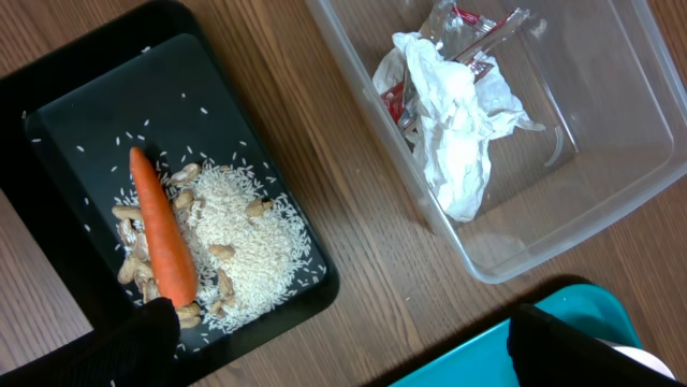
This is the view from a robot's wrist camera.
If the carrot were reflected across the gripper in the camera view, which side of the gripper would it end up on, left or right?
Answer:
right
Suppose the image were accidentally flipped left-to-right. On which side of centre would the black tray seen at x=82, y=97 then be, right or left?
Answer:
right
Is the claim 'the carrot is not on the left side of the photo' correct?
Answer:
no
